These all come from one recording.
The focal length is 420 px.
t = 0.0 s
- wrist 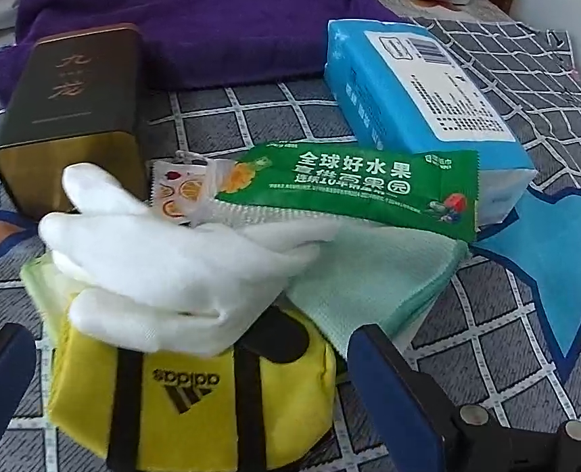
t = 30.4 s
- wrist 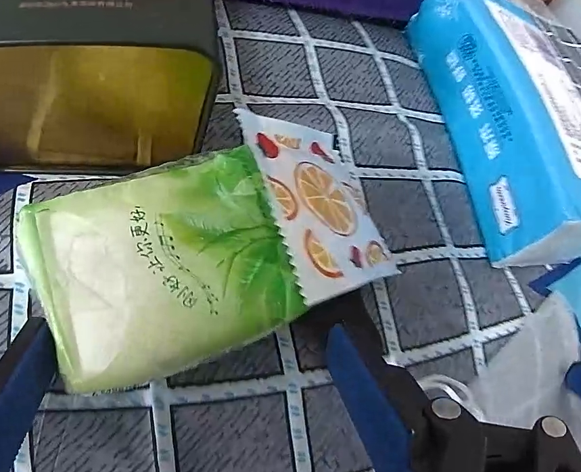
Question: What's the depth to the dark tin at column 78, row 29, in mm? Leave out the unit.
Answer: 81

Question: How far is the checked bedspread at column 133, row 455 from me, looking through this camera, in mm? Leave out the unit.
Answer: 102

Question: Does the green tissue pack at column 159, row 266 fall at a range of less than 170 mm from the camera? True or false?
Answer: true

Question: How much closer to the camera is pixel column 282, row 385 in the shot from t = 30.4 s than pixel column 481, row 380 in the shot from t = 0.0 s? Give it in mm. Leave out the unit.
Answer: 67

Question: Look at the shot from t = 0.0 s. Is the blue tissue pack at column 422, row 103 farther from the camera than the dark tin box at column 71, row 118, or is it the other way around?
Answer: blue tissue pack

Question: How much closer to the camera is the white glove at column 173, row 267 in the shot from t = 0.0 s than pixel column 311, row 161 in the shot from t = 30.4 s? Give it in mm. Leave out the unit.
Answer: 23

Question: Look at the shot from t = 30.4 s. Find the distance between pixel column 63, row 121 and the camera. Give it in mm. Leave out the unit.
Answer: 105

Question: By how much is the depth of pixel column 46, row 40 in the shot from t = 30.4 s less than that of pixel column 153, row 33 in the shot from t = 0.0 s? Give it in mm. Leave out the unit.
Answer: 258

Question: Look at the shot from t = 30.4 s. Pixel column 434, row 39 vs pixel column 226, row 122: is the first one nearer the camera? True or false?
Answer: false

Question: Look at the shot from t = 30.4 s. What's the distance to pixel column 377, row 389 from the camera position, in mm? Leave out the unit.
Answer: 88

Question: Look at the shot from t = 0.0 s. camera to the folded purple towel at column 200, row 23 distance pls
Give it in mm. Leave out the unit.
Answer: 358

